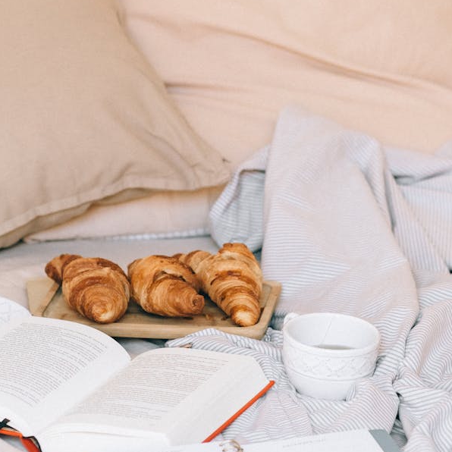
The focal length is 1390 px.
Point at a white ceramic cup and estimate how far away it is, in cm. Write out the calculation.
Location: (328, 353)
Edges: (284, 355), (377, 349)
Apparent span = √((377 − 284)² + (355 − 349)²) = 93 px
Real span ≈ 9.0 cm
Distance = focal length × real span / apparent span = 1390 × 9.0 / 93 = 134.5 cm
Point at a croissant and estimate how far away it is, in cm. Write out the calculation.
Location: (92, 286)
Edges: (51, 259), (126, 309)
Apparent span = √((126 − 51)² + (309 − 259)²) = 90 px
Real span ≈ 9.5 cm
Distance = focal length × real span / apparent span = 1390 × 9.5 / 90 = 146.7 cm
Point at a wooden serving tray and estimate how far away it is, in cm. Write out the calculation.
Location: (148, 321)
Edges: (28, 308), (269, 321)
Apparent span = √((269 − 28)² + (321 − 308)²) = 241 px
Real span ≈ 25.8 cm
Distance = focal length × real span / apparent span = 1390 × 25.8 / 241 = 148.8 cm
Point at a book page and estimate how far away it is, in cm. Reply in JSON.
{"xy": [26, 371], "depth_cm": 133.7}
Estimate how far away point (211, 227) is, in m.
1.759
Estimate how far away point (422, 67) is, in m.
1.890
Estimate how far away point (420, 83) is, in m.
1.855
